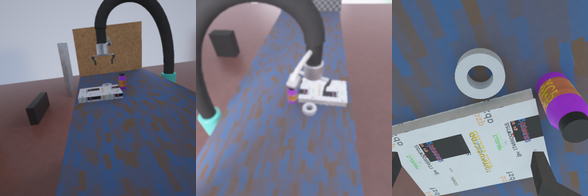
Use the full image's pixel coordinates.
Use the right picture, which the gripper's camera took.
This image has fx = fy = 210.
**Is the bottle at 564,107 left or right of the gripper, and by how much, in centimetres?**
right: 9.4 centimetres

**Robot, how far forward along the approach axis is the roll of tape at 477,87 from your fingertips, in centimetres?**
13.0 centimetres

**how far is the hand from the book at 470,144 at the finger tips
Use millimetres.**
156 millimetres

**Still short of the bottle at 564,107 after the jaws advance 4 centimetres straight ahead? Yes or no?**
yes

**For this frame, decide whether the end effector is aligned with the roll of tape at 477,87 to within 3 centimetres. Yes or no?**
yes

